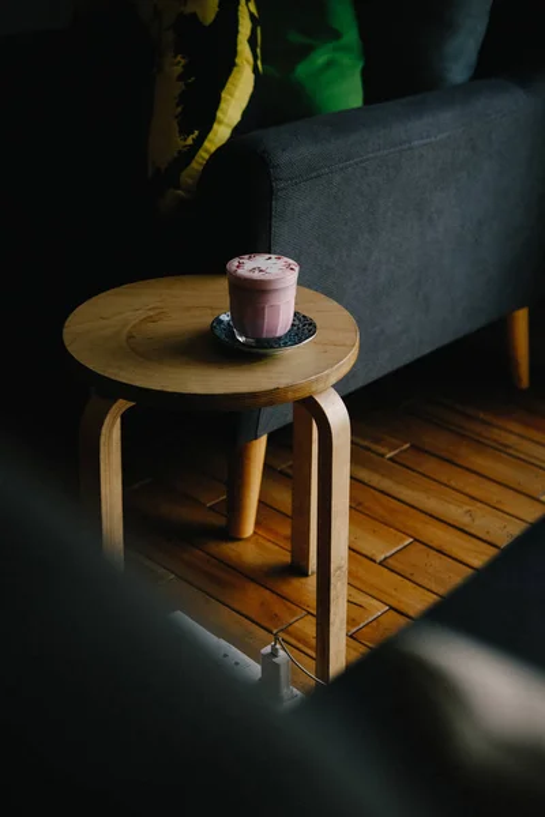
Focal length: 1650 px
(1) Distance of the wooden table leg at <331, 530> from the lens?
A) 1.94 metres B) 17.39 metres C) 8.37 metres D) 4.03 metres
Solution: A
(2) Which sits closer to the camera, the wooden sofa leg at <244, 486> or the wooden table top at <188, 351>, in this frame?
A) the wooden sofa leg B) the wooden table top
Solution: B
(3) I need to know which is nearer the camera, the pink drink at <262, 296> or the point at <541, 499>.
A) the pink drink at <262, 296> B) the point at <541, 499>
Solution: A
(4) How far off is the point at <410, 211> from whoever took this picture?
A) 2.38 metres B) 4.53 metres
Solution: A
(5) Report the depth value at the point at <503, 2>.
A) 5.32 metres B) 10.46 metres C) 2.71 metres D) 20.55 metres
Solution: C
